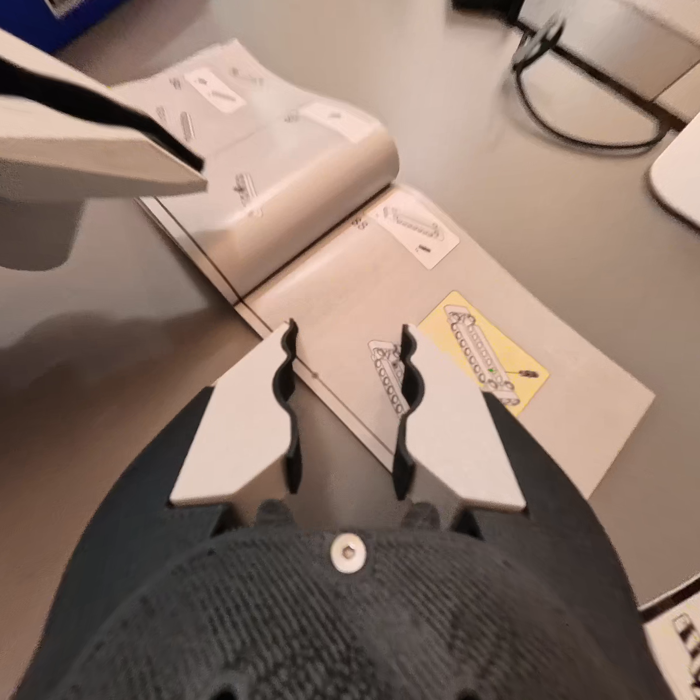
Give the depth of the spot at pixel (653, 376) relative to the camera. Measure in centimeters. approx. 15.9 centimeters
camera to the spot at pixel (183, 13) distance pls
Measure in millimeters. approx. 238 millimeters
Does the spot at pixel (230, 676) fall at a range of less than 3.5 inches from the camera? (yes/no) yes
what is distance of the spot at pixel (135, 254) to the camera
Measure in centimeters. approx. 17.1 centimeters
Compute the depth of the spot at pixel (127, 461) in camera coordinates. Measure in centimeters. approx. 13.8 centimeters
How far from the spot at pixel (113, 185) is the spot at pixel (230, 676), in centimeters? approx. 12.9 centimeters
